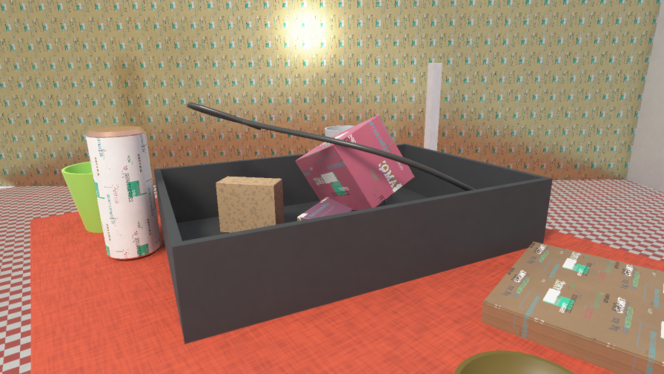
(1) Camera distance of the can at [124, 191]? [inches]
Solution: 15.3
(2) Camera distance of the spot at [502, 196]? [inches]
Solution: 15.4
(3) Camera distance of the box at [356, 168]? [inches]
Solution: 15.4
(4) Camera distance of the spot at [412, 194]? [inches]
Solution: 24.2
